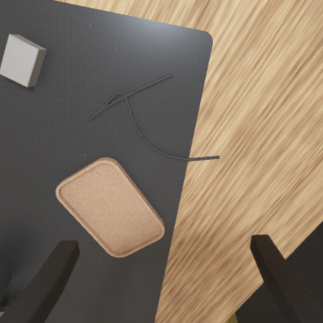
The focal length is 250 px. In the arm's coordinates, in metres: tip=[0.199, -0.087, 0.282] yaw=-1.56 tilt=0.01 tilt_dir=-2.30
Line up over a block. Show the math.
Block: at (22, 61)
Going straight down, the gripper lands at: (166, 124)
Offset right in the image ≈ -0.166 m
Offset up in the image ≈ 0.086 m
Image right, in the arm's axes = (cos(yaw), sin(yaw)) = (cos(-1.56), sin(-1.56)) = (0.011, -1.000)
Image up, in the arm's axes = (-sin(yaw), cos(yaw)) = (1.000, 0.011)
Move = offset right × image right + offset up × image up = -0.166 × (0.011, -1.000) + 0.086 × (1.000, 0.011) = (0.084, 0.167) m
Goal = tip + move = (0.199, -0.087) + (0.084, 0.167) = (0.283, 0.080) m
Distance to move = √(0.084² + 0.167²) = 0.187 m
Already lined up (within 0.02 m)? 0.187 ≥ 0.02, so no
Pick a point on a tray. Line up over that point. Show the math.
Tray: at (111, 208)
Going straight down, the gripper lands at: (166, 124)
Offset right in the image ≈ -0.092 m
Offset up in the image ≈ -0.134 m
Image right, in the arm's axes = (cos(yaw), sin(yaw)) = (cos(-1.56), sin(-1.56)) = (0.011, -1.000)
Image up, in the arm's axes = (-sin(yaw), cos(yaw)) = (1.000, 0.011)
Move = offset right × image right + offset up × image up = -0.092 × (0.011, -1.000) + (-0.134) × (1.000, 0.011) = (-0.135, 0.091) m
Goal = tip + move = (0.199, -0.087) + (-0.135, 0.091) = (0.064, 0.004) m
Distance to move = √((-0.135)² + 0.091²) = 0.163 m
Already lined up (within 0.02 m)? 0.163 ≥ 0.02, so no
